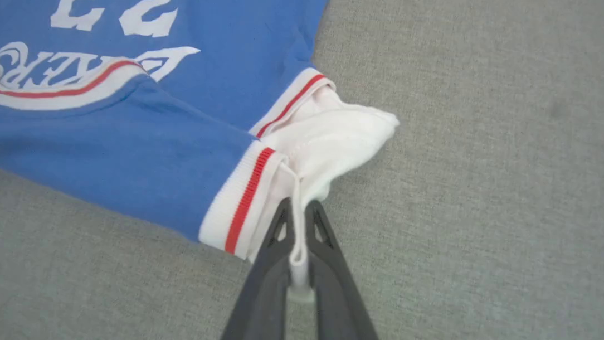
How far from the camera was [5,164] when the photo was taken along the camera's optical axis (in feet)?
0.493

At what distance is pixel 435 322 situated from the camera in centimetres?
13.5

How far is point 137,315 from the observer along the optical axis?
0.142 meters

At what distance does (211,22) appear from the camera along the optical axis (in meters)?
0.187

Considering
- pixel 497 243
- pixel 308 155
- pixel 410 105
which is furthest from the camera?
pixel 410 105

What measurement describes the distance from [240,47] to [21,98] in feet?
0.472

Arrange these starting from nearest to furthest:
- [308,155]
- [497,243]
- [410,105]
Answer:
1. [308,155]
2. [497,243]
3. [410,105]

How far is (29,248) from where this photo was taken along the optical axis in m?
0.154

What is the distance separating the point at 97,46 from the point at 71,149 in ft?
0.286

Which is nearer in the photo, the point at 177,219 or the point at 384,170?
the point at 177,219

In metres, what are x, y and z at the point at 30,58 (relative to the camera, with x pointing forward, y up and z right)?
(0.184, 0.081, -0.196)

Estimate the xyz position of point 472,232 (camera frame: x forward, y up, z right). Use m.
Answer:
(0.148, -0.033, 0.090)

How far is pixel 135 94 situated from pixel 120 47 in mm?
60

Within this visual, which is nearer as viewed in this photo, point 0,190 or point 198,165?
point 198,165

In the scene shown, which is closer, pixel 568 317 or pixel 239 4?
pixel 568 317

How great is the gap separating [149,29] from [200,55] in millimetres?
49

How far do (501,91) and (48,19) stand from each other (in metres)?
0.329

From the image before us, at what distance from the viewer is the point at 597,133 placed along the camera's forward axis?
0.548 feet

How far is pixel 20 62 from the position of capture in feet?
0.602

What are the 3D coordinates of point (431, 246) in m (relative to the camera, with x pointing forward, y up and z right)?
(0.146, -0.040, 0.068)

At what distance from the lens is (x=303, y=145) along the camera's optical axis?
0.130m

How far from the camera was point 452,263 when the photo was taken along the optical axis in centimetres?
14.3

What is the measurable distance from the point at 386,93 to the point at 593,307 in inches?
6.12
